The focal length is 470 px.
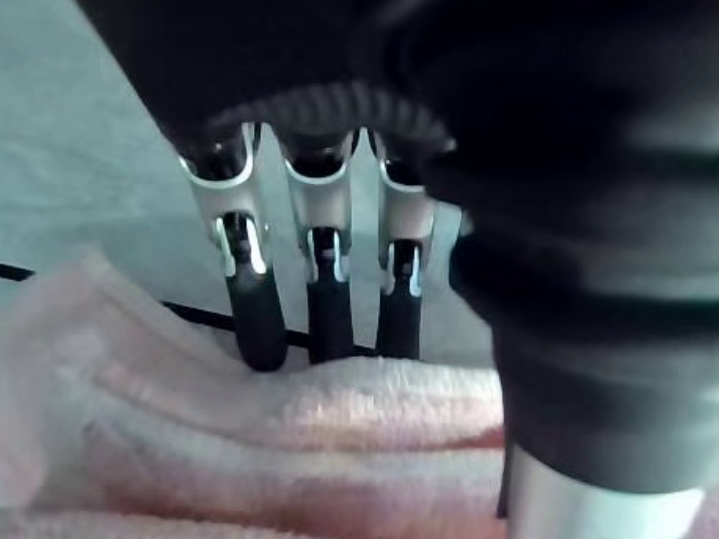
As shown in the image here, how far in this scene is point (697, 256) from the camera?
5.0cm

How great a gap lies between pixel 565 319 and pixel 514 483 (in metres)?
0.035

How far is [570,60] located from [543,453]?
5.1 centimetres

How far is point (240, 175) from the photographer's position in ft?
0.383

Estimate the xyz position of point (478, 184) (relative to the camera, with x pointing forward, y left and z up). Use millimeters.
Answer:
(62, -15, 11)

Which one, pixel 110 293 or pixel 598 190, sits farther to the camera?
pixel 110 293

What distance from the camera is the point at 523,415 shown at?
0.221ft

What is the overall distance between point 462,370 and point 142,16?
0.347 ft

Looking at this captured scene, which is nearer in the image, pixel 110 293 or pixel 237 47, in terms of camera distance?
pixel 237 47

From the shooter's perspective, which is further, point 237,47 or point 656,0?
point 237,47

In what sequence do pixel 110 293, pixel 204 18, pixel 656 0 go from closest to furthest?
1. pixel 656 0
2. pixel 204 18
3. pixel 110 293

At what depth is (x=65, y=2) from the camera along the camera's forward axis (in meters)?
0.180

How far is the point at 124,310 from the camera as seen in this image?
0.530ft

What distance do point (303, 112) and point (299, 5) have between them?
0.061 ft

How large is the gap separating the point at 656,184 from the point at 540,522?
53mm

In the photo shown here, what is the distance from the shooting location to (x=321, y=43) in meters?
0.072

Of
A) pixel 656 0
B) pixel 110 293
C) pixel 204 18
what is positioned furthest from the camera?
pixel 110 293

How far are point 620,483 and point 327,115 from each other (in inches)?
2.87

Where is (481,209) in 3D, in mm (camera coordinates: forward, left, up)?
(62, -16, 8)

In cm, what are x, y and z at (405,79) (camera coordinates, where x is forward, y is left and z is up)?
(6.9, -0.7, 2.6)

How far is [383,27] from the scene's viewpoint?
0.216ft

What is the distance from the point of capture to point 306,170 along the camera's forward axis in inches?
5.08

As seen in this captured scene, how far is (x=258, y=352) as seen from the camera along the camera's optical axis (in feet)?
0.443
